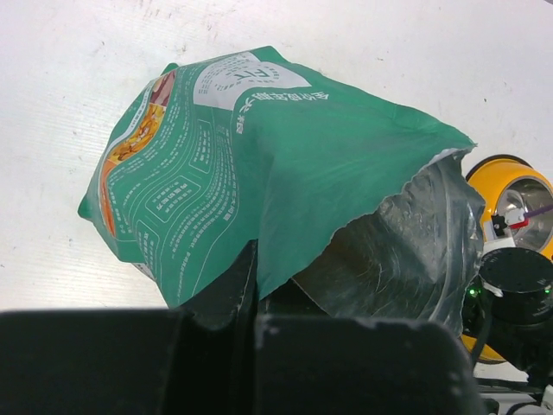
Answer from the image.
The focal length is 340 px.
estimated depth of the point at (461, 197) = 13.4 centimeters.
the point at (528, 142) z distance from camera = 61.6 centimeters.
the point at (397, 295) vs the point at (492, 238) nearer camera = The point at (397, 295).
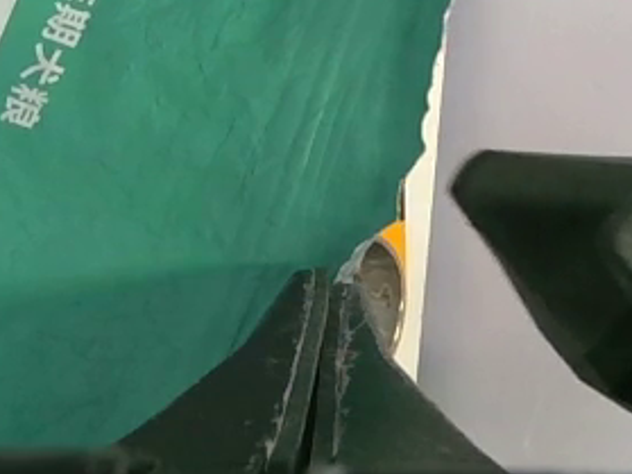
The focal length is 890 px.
estimated depth of the point at (166, 198) = 17.5 centimeters.
the point at (501, 155) z distance from camera = 20.2 centimeters.
the point at (297, 266) vs the point at (569, 85) nearer camera = The point at (297, 266).
